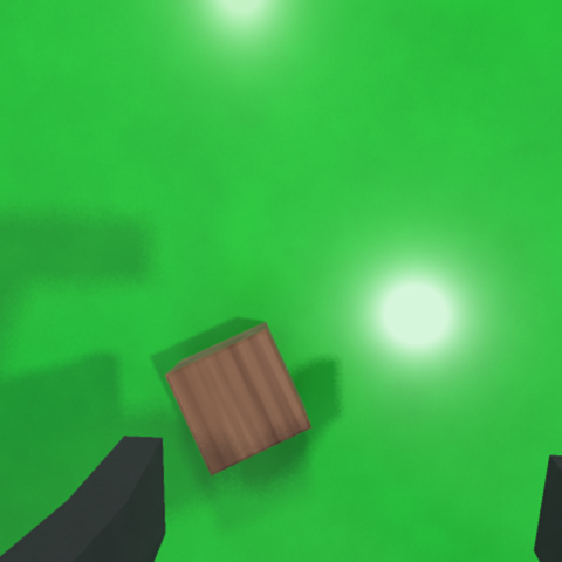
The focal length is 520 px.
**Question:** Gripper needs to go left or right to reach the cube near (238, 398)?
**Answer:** For the cube near (238, 398), it's left.

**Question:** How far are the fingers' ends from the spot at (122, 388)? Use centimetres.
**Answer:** 13 cm from the fingertips.

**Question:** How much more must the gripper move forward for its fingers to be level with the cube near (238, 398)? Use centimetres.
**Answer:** 6 cm more.

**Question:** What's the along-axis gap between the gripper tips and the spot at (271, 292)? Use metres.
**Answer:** 0.11 m ahead.

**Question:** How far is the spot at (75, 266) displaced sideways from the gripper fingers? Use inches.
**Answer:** Approximately 4 in left.

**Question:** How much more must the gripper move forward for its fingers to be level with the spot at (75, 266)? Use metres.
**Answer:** About 0.10 m, forward only.

